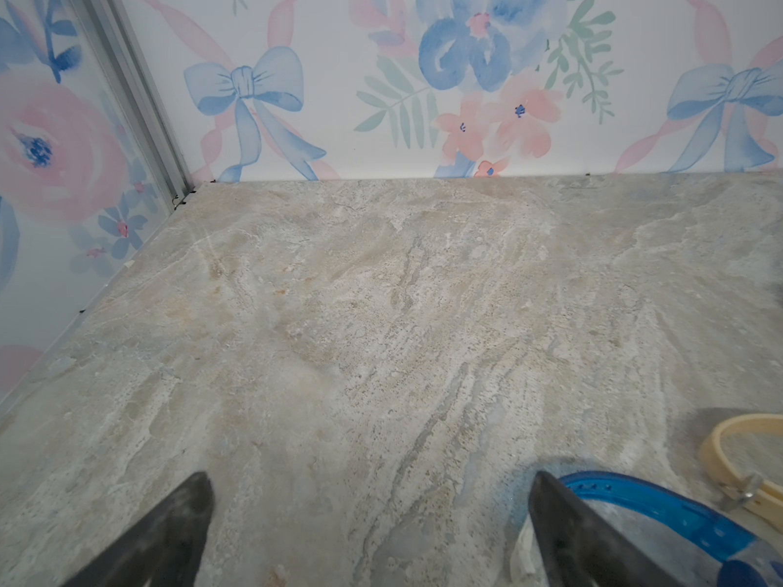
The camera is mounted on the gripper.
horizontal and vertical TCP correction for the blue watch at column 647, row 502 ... Right: 12 cm, down: 5 cm.
